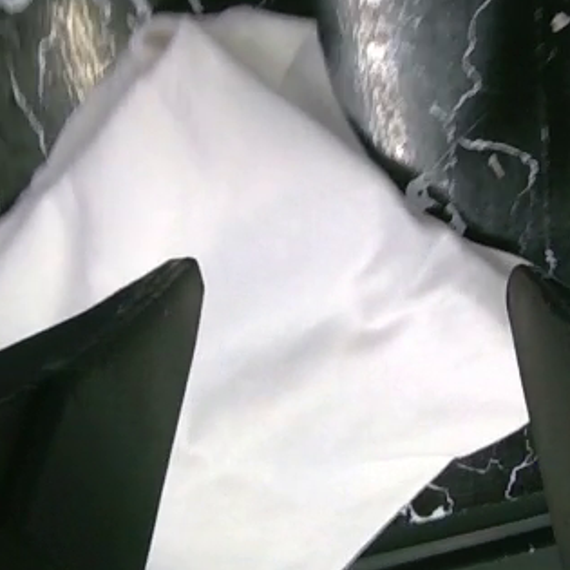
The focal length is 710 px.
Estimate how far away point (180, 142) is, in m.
0.243
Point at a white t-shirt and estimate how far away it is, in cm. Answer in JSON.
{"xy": [234, 216], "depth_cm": 26.1}
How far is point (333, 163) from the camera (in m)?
0.261
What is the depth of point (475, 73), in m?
0.287
